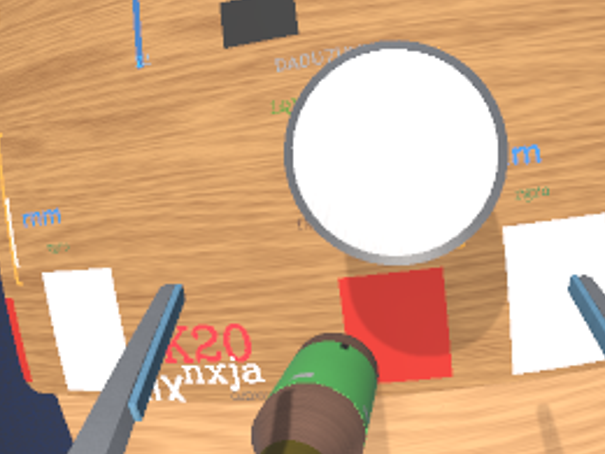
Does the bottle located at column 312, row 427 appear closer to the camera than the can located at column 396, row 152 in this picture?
no
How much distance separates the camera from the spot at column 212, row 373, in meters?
0.311 m
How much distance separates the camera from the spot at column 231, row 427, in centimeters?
31.6 cm
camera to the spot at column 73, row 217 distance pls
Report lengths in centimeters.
32.0 cm
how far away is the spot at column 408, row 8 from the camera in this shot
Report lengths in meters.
0.260 m
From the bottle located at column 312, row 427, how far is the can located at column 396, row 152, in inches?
4.4 in
